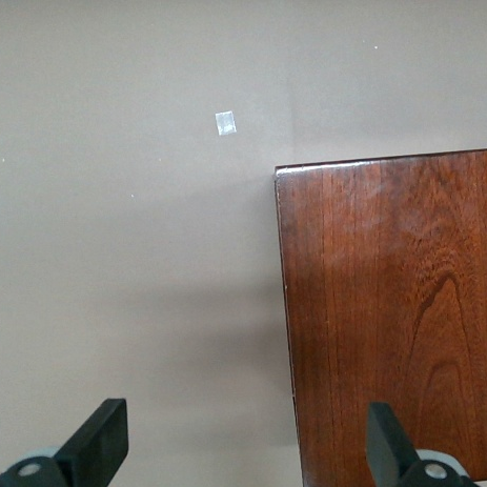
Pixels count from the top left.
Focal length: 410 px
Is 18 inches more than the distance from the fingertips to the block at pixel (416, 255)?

Yes

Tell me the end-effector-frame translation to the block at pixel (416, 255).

Right by 5.7 inches; up by 1.7 inches; forward by 8.9 inches

